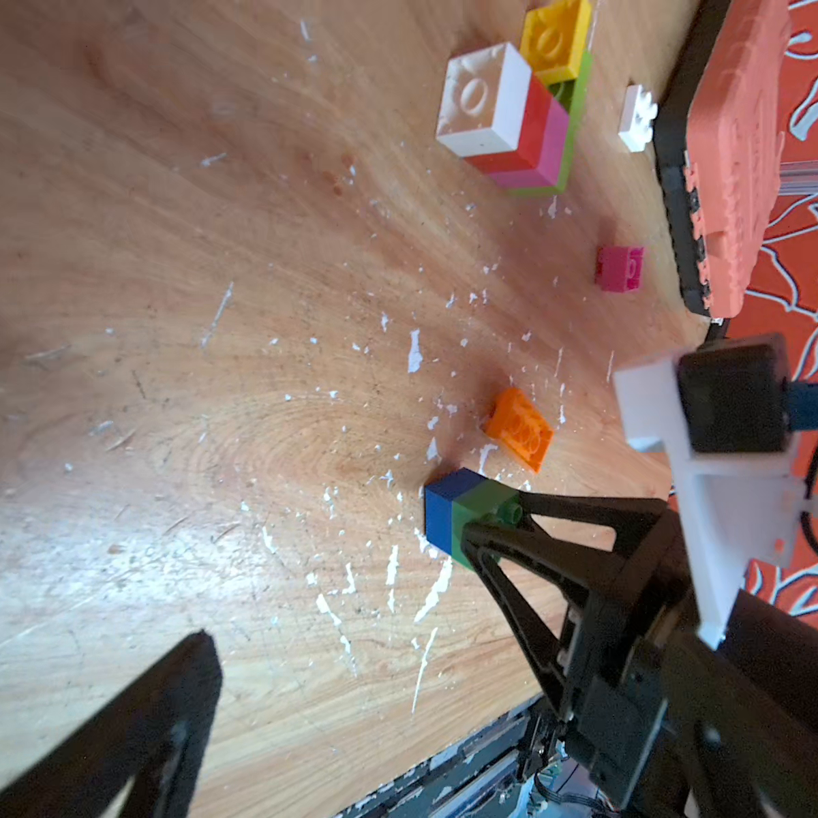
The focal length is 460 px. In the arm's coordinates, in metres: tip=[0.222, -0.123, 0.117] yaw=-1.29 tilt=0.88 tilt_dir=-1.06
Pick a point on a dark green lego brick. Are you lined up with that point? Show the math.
Dark green lego brick: pixel (488, 501)
Going straight down, the gripper lands at: (214, 493)
Offset right in the picture ~ 0.120 m
Offset up in the picture ~ -0.042 m
Picture right, in the arm's axes = (cos(yaw), sin(yaw)) = (cos(-1.29), sin(-1.29)) = (0.277, -0.961)
Picture up, in the arm's axes = (-sin(yaw), cos(yaw)) = (0.961, 0.277)
Move = offset right * picture right + offset up * picture up = 0.120 * (0.277, -0.961) + (-0.042) * (0.961, 0.277) = (-0.007, -0.127) m
Target = tip + move = (0.222, -0.123) + (-0.007, -0.127) = (0.215, -0.250) m
Length of the move = sqrt((-0.007)**2 + (-0.127)**2) = 0.127 m
Lined up (within 0.02 m)? 0.127 >= 0.02, so no
